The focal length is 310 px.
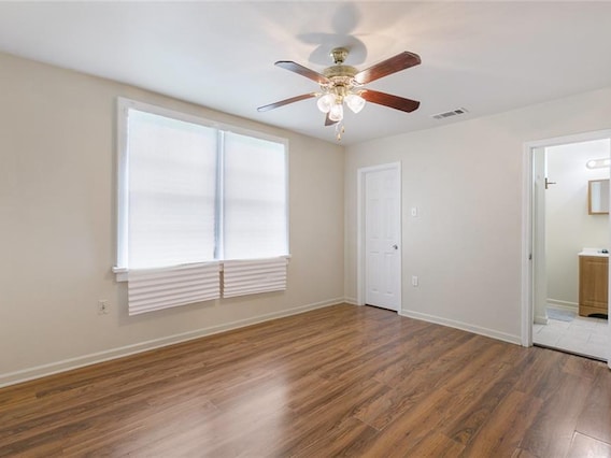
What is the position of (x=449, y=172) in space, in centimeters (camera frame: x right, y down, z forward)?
(185, -73, 415)

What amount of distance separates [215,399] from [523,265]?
133 inches

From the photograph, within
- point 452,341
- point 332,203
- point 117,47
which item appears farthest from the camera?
point 332,203

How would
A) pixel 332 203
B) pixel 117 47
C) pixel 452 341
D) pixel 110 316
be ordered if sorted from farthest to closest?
pixel 332 203
pixel 452 341
pixel 110 316
pixel 117 47

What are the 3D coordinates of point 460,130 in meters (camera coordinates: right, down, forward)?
(1.94, -1.23, 4.02)

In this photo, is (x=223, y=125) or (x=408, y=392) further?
(x=223, y=125)

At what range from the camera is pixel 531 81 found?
9.56 ft

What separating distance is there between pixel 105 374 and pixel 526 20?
13.4 feet

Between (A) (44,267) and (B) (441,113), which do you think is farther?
(B) (441,113)

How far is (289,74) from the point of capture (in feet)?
8.95

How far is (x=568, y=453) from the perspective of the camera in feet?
6.04

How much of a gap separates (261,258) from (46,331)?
2.27 meters

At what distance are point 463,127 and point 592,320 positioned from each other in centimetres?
313

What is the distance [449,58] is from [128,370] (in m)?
3.73

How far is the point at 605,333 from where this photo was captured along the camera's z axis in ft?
12.6

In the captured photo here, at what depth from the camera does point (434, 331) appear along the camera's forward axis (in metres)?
3.89

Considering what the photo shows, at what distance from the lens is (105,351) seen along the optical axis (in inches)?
113

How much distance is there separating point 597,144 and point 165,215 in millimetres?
6081

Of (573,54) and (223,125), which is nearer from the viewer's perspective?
(573,54)

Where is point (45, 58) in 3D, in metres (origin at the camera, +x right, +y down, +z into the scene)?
(-2.12, -1.39, 2.47)

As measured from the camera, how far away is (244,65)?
257 cm

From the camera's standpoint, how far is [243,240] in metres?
3.94

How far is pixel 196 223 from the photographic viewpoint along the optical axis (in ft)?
11.3
